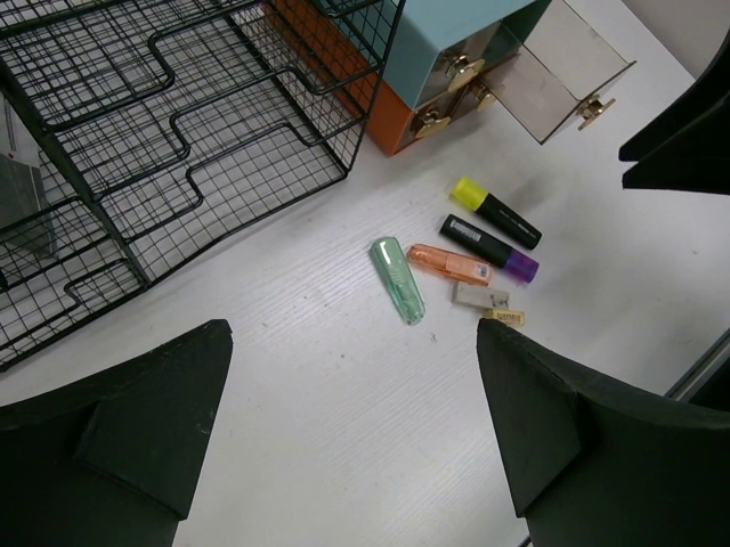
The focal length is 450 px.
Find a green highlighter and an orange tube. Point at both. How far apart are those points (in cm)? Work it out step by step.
Green highlighter: pixel (386, 253), depth ≈ 42.3 cm
Orange tube: pixel (449, 264), depth ≈ 43.4 cm
Offset in the image plane ≈ 6.3 cm
Depth offset = 43.4 - 42.3 = 1.1 cm
Distance = √(offset in the image plane² + depth offset²) = √(6.3² + 1.1²) = 6.4 cm
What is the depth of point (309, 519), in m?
0.349
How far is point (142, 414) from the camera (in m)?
0.092
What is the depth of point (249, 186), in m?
0.430
